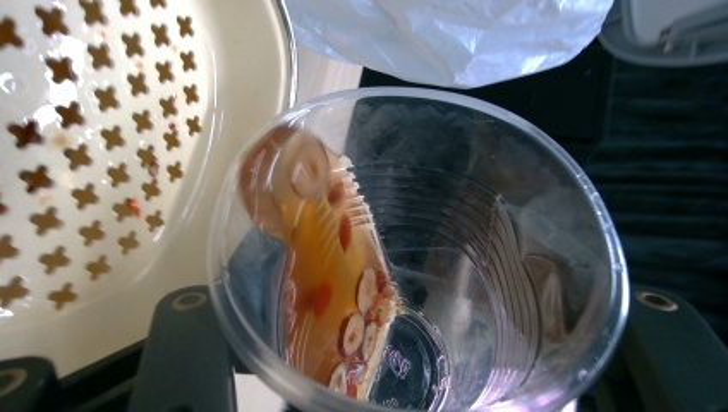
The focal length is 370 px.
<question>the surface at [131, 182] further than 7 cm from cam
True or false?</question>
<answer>true</answer>
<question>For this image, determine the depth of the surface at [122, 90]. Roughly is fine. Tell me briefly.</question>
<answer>11 cm or so.</answer>
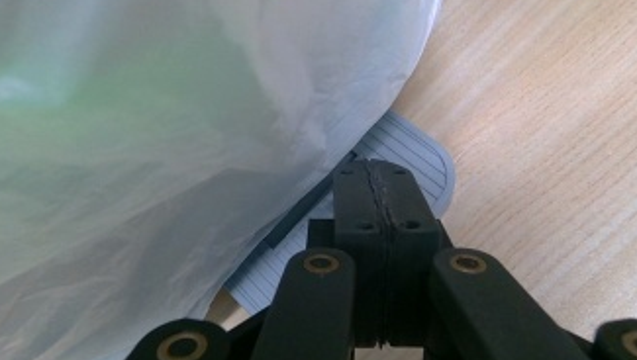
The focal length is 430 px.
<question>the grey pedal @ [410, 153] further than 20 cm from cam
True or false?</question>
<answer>false</answer>
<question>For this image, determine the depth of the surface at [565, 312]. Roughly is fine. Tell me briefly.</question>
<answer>10 cm or so.</answer>
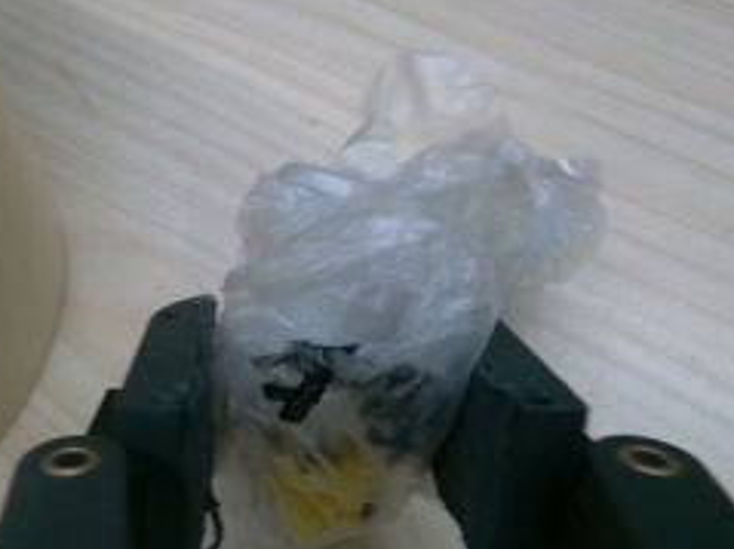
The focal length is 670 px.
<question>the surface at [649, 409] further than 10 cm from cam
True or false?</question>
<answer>true</answer>
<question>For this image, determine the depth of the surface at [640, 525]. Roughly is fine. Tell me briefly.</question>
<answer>6 cm or so.</answer>
